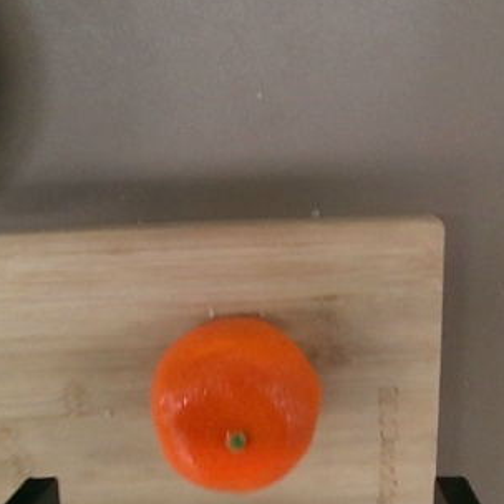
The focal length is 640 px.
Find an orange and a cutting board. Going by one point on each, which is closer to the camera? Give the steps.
Orange: at (236, 403), depth: about 25.8 cm
Cutting board: at (367, 340), depth: about 31.4 cm
Depths: 25.8 < 31.4
Answer: orange
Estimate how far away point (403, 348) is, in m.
0.316
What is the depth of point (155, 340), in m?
0.306
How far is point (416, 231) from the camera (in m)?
0.303
